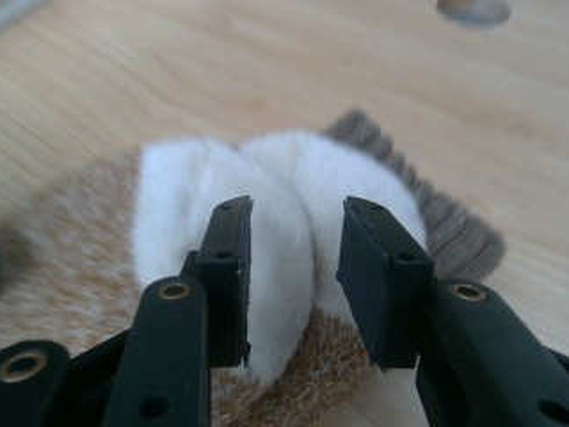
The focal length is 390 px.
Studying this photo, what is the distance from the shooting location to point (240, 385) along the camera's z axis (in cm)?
12.0

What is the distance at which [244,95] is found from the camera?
0.237 metres

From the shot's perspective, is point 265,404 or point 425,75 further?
point 425,75

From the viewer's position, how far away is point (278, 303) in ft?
0.336

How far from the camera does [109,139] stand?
217mm

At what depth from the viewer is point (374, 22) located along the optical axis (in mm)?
279

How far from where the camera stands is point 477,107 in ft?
0.748

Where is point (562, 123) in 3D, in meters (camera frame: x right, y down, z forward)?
(0.151, -0.049, 0.220)

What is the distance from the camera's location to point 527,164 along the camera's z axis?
204mm

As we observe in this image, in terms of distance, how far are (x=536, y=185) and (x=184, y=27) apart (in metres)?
0.248

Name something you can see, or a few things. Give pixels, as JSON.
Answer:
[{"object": "grey-brown ribbed cuff", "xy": [452, 228]}]

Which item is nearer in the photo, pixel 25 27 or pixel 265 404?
pixel 265 404

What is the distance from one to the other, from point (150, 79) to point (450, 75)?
7.49 inches

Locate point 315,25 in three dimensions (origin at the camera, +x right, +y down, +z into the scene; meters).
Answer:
(0.022, -0.134, 0.277)

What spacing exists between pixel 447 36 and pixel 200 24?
17.5 centimetres

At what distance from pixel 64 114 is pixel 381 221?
0.223 metres

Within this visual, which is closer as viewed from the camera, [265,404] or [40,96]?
[265,404]

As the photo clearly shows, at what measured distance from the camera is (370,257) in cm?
7.8
